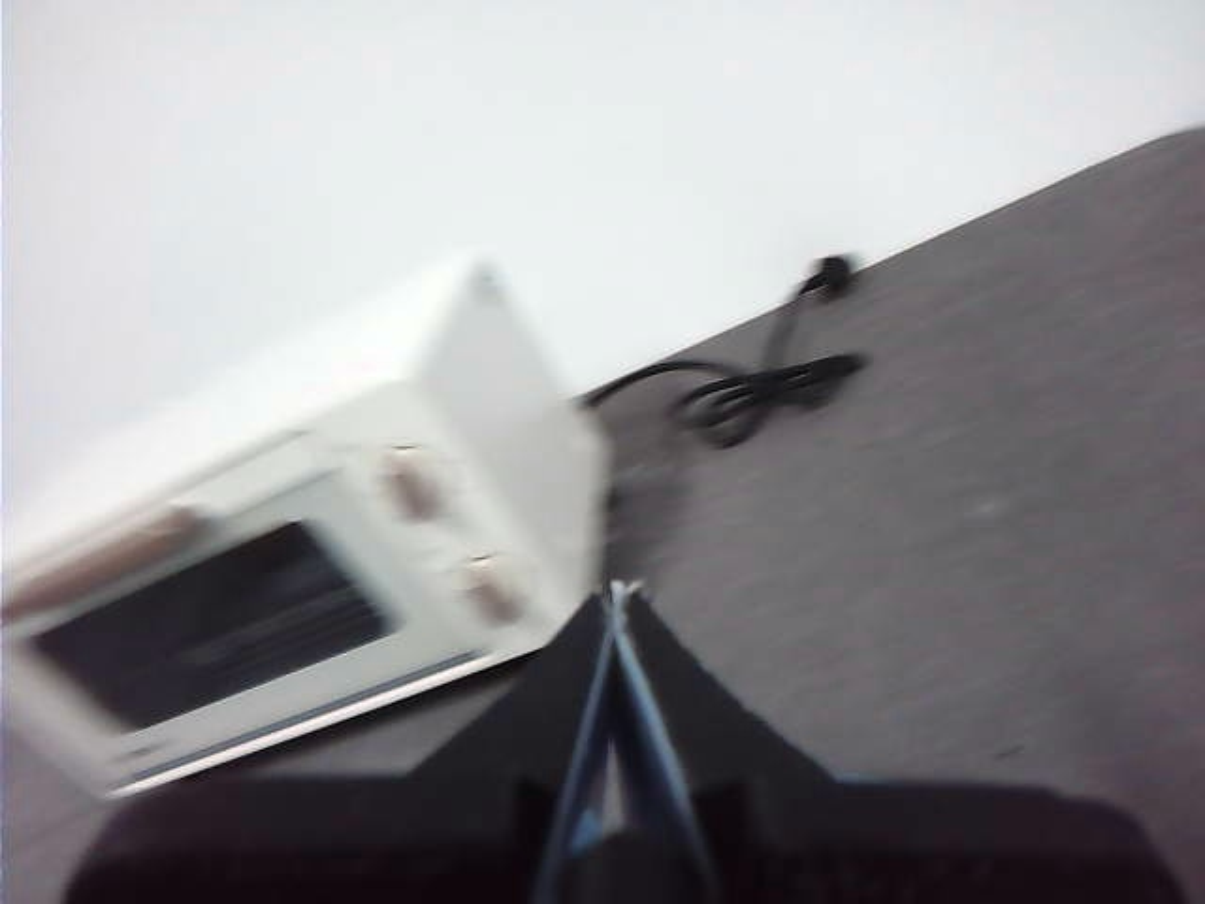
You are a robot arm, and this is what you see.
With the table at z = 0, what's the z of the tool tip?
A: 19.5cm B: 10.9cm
A
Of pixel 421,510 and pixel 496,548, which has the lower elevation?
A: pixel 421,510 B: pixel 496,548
B
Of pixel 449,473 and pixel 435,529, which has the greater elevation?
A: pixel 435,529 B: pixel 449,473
B
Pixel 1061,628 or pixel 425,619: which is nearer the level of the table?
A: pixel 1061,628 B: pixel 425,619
A
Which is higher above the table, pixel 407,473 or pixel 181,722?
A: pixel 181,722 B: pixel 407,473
B
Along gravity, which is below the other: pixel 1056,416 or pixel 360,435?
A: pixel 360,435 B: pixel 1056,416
B
